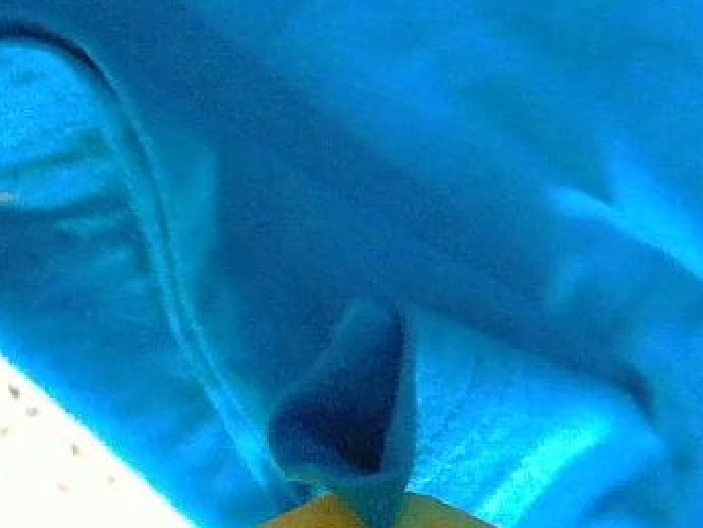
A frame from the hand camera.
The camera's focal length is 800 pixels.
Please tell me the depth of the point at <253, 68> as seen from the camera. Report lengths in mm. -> 135 mm
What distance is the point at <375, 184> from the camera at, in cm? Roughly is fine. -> 15 cm
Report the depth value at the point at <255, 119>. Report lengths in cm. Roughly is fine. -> 14 cm
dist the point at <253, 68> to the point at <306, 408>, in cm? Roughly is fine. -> 6 cm
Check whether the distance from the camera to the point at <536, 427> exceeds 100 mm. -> yes
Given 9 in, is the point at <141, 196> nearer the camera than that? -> yes
